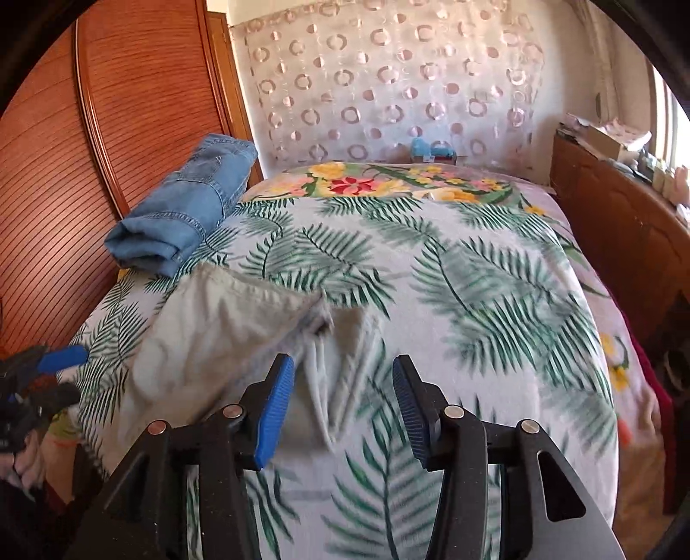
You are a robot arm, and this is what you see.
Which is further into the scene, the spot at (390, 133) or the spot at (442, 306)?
The spot at (390, 133).
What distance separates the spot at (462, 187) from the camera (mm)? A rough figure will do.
1064 mm.
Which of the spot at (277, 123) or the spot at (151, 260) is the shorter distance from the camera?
The spot at (151, 260).
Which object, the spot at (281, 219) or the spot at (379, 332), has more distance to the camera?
The spot at (281, 219).
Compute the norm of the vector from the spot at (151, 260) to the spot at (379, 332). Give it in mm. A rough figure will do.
331 mm.
